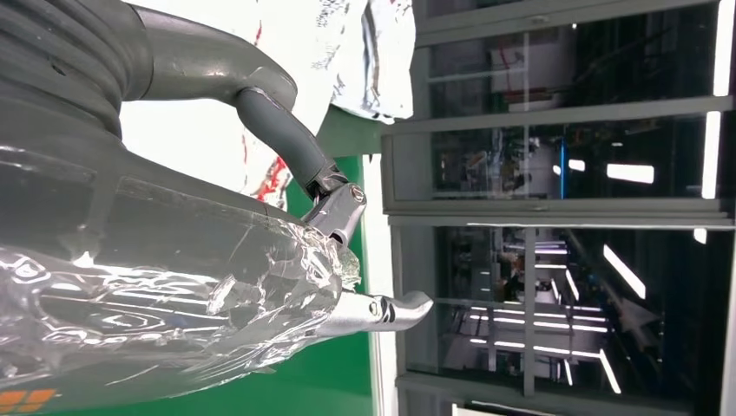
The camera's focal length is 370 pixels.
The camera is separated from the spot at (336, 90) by 51.1 cm.
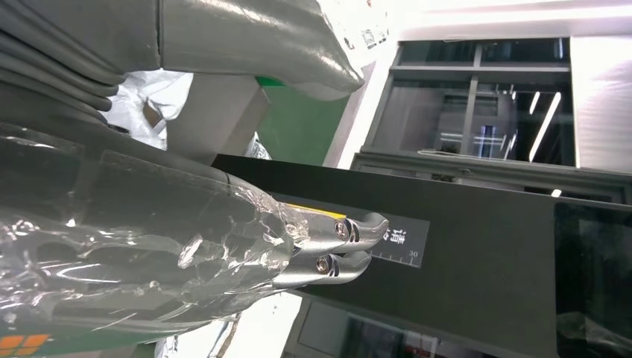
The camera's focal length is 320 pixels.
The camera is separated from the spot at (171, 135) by 38.6 cm.
